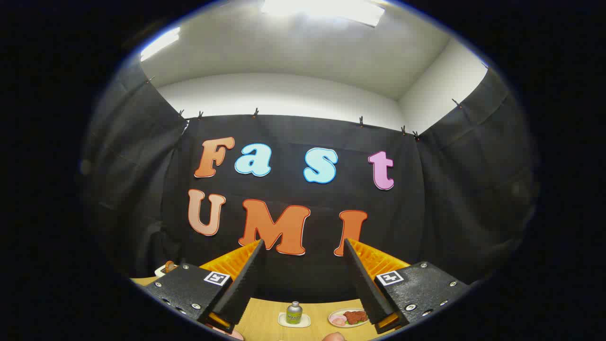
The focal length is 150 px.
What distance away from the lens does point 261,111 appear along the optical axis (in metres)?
1.17

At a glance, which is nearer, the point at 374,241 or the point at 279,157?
the point at 374,241

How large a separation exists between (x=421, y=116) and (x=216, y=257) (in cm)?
263.3

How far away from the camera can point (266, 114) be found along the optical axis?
3.356 ft

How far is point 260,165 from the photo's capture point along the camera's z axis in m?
0.85

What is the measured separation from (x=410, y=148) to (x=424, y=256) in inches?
31.37

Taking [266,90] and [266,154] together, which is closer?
[266,154]

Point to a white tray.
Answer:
(284, 322)

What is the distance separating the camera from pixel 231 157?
2.868 feet

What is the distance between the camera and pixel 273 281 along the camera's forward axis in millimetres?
626

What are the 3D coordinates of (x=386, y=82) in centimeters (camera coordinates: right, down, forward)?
(120.4, -165.4, 170.3)

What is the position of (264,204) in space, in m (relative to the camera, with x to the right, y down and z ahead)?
(-0.217, 0.162, 0.765)

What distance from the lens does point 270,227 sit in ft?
2.38

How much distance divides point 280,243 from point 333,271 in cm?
32.3

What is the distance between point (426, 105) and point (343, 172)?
1761mm

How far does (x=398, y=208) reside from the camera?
0.73 meters

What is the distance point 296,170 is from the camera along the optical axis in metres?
0.83
